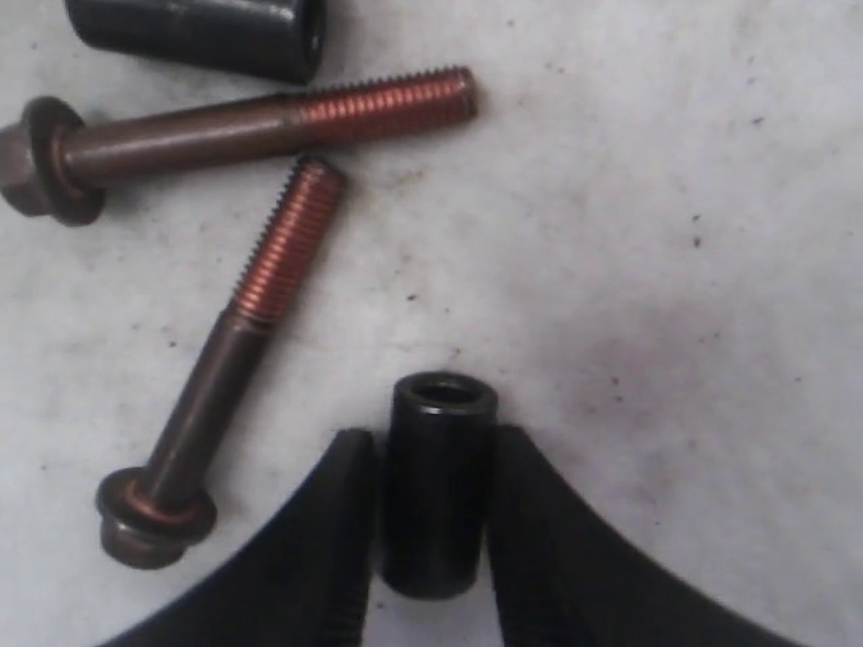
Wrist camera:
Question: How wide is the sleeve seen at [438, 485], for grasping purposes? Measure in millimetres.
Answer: roughly 17 mm

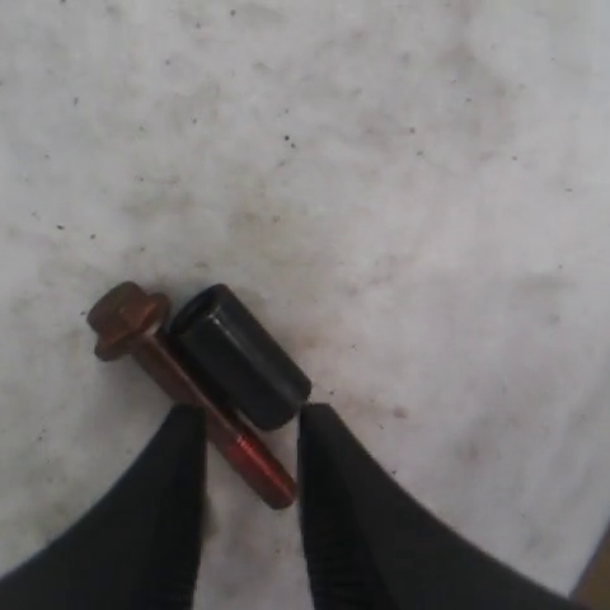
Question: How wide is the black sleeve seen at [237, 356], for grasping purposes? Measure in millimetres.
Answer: roughly 18 mm

